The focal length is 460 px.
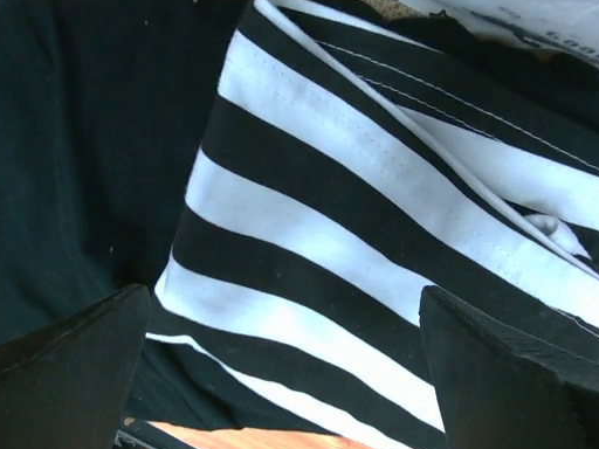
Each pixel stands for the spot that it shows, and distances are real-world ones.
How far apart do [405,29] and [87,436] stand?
0.16m

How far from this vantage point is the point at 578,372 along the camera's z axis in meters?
0.08

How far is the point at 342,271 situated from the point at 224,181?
5.4cm

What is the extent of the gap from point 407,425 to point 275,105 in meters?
0.15

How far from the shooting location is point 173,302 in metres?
0.17

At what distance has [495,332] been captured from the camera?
0.10 meters

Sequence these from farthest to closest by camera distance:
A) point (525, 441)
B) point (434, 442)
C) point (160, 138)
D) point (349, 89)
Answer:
point (434, 442)
point (160, 138)
point (349, 89)
point (525, 441)

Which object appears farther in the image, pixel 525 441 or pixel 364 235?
pixel 364 235

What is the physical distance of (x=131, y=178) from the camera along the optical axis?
171mm

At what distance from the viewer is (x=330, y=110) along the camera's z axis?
0.15m

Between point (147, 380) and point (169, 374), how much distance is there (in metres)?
0.01

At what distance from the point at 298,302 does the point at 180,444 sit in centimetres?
15.9

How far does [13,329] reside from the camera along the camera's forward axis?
20.9 cm

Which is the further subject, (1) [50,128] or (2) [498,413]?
(1) [50,128]

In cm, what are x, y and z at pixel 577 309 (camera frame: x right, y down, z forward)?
(10.3, 3.1, 16.5)

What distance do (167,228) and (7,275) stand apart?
0.08 m

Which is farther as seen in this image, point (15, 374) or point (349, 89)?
point (349, 89)

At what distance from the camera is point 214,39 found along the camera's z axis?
16.1 cm

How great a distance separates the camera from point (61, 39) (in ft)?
0.53

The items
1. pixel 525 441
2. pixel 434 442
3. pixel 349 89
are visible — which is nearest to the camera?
pixel 525 441

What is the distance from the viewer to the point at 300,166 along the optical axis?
0.499ft

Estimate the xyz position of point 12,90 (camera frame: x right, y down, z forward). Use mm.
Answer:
(-104, -49, 166)

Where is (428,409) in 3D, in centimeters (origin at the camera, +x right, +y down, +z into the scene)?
(5.6, 8.0, 19.3)
